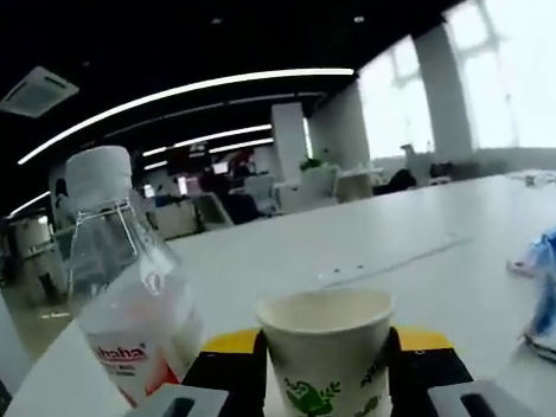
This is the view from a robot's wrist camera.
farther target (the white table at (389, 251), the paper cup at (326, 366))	white table
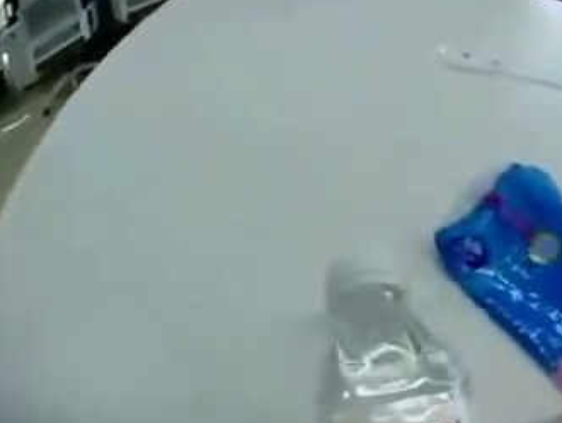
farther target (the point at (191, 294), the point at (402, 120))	point at (402, 120)
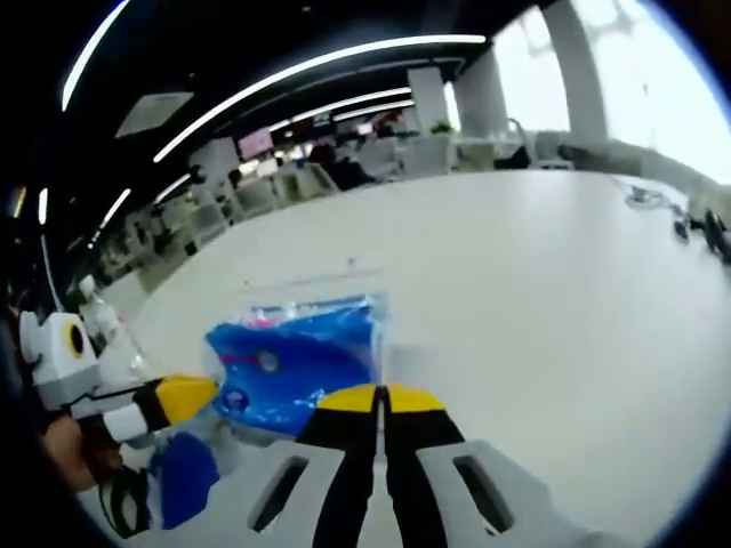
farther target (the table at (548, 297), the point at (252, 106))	point at (252, 106)
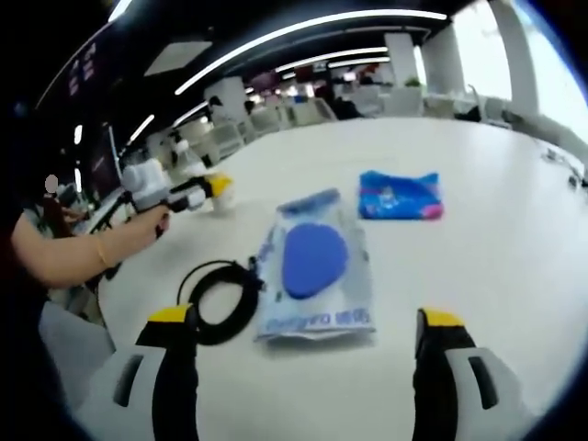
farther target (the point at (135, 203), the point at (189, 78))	point at (189, 78)
